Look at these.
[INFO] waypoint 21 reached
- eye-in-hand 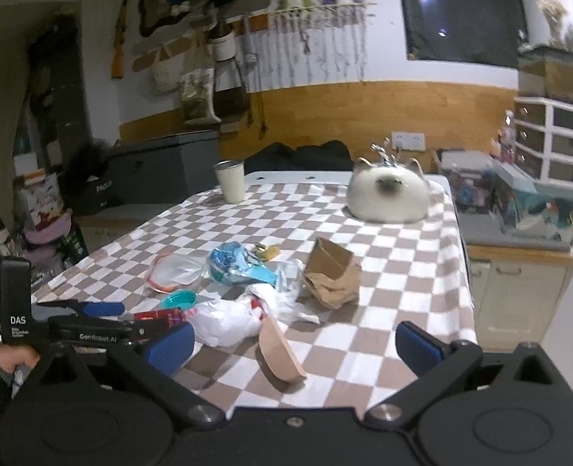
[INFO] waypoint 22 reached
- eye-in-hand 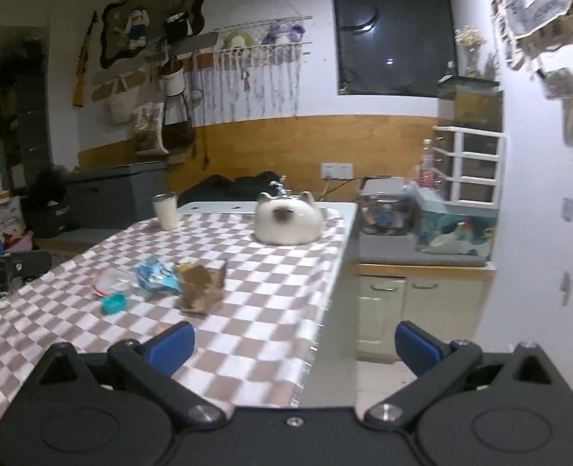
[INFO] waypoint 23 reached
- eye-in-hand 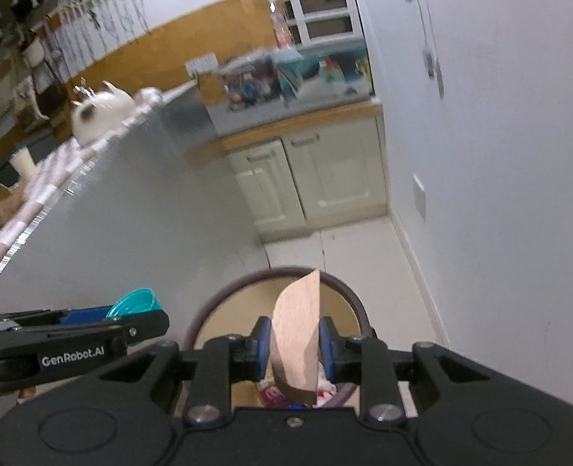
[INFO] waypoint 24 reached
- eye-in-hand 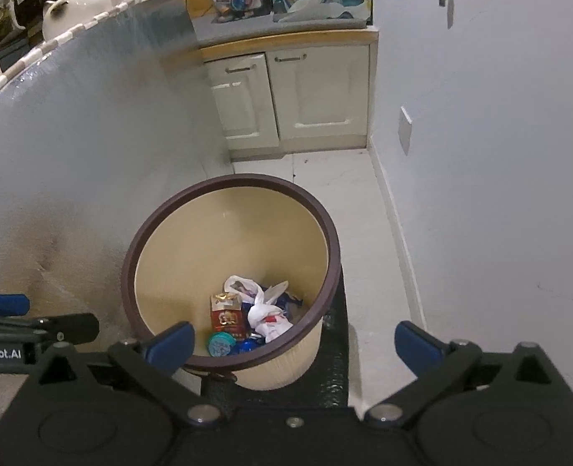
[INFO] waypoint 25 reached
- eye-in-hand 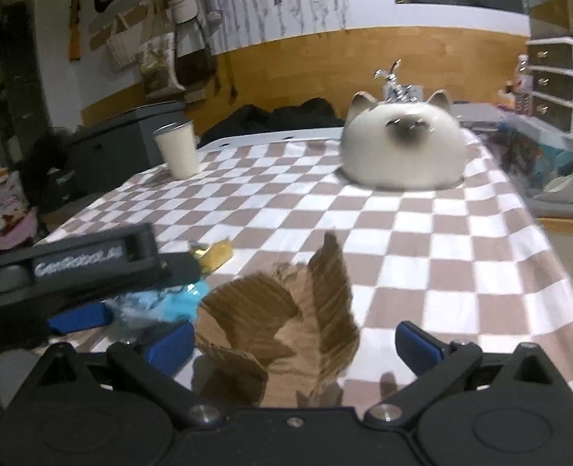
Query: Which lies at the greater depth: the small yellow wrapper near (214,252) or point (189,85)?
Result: point (189,85)
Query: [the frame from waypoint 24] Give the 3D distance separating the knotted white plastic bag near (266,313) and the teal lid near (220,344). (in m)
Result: 0.10 m
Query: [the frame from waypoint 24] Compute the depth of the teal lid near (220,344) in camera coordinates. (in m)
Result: 0.48 m
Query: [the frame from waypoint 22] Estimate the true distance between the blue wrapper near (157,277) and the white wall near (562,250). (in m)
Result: 0.94 m
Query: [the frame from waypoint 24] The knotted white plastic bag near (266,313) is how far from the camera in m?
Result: 0.47 m
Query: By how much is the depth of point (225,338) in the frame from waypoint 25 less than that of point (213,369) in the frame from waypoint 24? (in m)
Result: 0.11 m
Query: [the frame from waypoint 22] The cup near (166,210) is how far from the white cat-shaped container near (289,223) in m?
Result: 0.43 m
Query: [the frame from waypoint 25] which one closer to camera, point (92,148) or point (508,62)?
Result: point (508,62)
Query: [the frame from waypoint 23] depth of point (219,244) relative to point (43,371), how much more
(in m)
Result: 0.74 m
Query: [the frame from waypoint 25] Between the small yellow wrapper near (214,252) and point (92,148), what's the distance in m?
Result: 1.59 m
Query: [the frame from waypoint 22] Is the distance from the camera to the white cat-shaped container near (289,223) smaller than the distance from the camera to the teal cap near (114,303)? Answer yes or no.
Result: no
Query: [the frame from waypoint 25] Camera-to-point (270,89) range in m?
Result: 1.37 m
